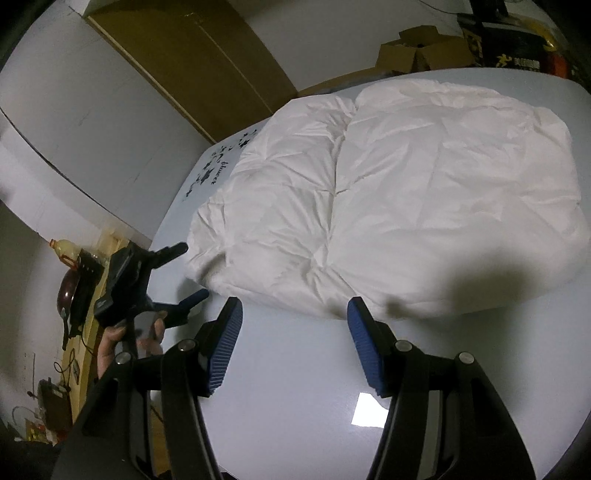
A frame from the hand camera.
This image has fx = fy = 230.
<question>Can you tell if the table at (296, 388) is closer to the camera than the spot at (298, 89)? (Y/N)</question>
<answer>Y</answer>
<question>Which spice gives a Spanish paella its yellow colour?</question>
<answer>Saffron</answer>
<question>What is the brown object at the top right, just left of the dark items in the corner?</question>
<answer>It is an open cardboard box.</answer>
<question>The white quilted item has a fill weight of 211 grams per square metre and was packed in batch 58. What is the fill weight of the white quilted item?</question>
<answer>211 grams per square metre</answer>
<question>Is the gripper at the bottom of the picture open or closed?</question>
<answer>It is open</answer>
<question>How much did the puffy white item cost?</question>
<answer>Can't tell from the photo</answer>
